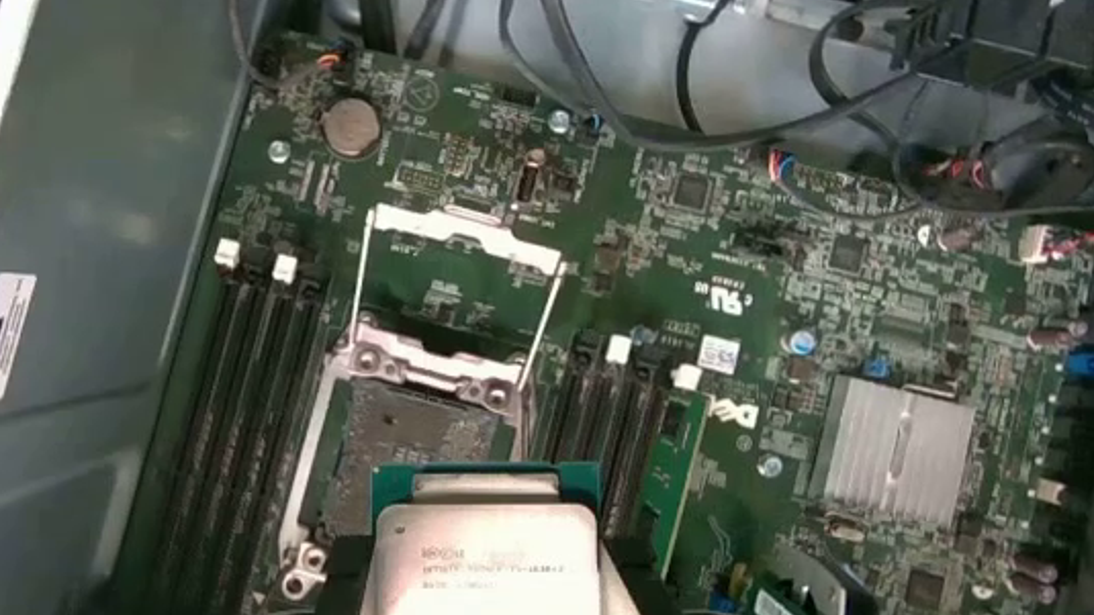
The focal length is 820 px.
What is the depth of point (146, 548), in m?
0.28
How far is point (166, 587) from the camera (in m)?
0.28
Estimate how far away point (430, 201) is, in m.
0.29
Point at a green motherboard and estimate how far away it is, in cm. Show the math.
Pixel: (731, 336)
Edge pixels: (186, 320), (1043, 533)
Span in the image = sqrt((1043 - 186)**2 + (533 - 320)**2) = 883 px
True span ~ 30.6 cm
Distance from the camera = focal length * true span / span in the image = 820 * 30.6 / 883 = 28.4 cm
